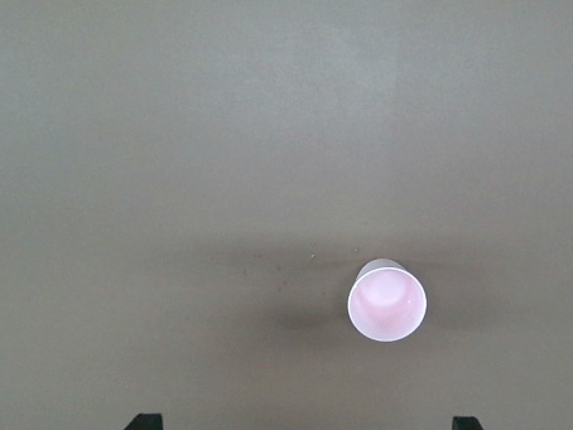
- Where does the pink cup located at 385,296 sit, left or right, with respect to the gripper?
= right
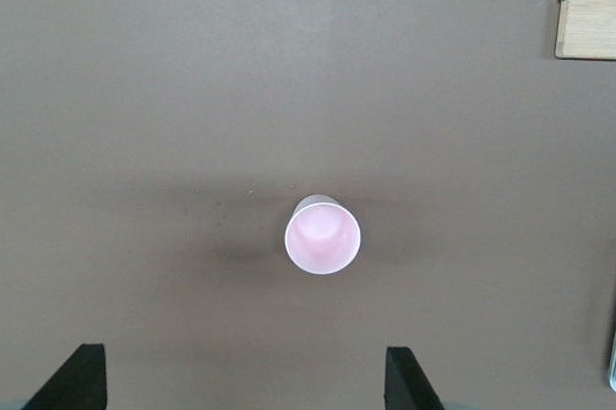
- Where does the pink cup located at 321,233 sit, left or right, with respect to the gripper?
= right
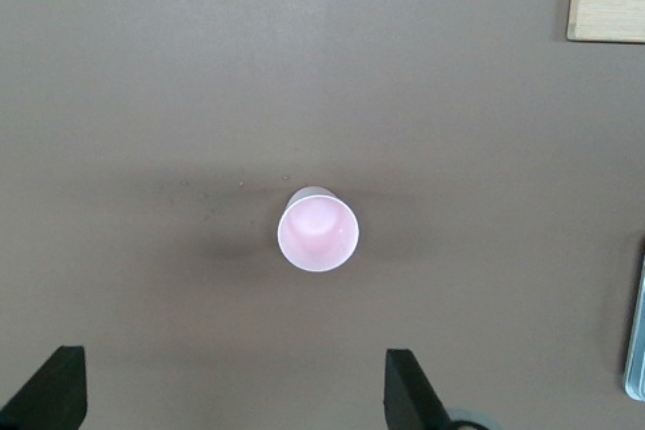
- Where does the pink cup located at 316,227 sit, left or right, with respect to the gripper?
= right
